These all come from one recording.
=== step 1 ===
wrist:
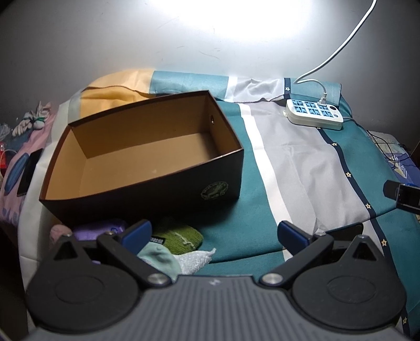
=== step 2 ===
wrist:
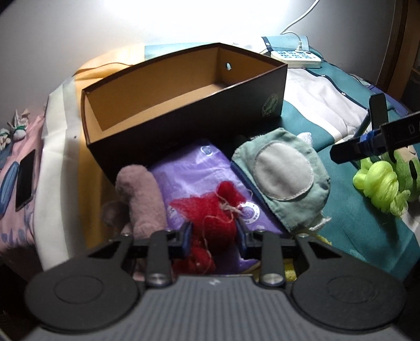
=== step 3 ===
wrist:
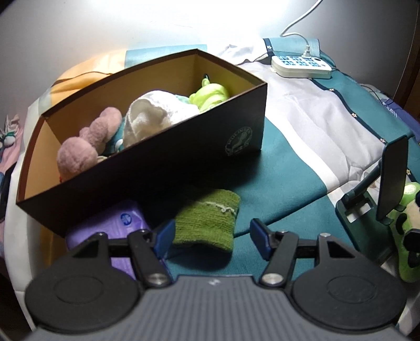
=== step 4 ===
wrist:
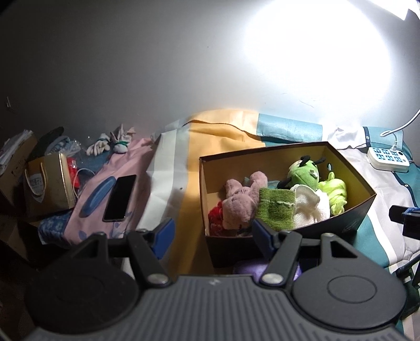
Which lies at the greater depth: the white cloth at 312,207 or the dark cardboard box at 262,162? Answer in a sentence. Comparing the white cloth at 312,207 with the dark cardboard box at 262,162, the object at greater depth is the dark cardboard box.
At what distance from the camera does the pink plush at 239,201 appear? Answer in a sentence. From the viewpoint of this photo, the pink plush at 239,201 is 0.335 m away.
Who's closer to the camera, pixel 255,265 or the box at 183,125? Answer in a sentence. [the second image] Comparing pixel 255,265 with the box at 183,125, the nearer to the camera is pixel 255,265.
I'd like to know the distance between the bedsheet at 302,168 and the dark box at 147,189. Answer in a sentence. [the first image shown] The distance from the bedsheet at 302,168 to the dark box at 147,189 is 0.301 m.
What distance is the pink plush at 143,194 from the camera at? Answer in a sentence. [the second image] The range from the camera to the pink plush at 143,194 is 0.170 m.
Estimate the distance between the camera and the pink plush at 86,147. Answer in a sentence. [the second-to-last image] From where the picture was taken, the pink plush at 86,147 is about 0.214 m away.
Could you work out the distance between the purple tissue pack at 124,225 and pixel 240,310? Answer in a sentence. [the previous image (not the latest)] A straight line from the purple tissue pack at 124,225 to pixel 240,310 would be 0.150 m long.
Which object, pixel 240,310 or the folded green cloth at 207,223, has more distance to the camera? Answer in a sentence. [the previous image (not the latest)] Of pixel 240,310 and the folded green cloth at 207,223, the more remote from the camera is the folded green cloth at 207,223.
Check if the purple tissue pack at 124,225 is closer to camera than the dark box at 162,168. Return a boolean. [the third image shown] true
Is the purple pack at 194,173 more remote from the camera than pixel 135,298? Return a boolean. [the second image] true
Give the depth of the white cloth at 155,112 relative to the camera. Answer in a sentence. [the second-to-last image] From the lens, the white cloth at 155,112 is about 0.206 m away.
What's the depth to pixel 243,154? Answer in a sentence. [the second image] Seen from the camera, pixel 243,154 lies at a depth of 0.204 m.
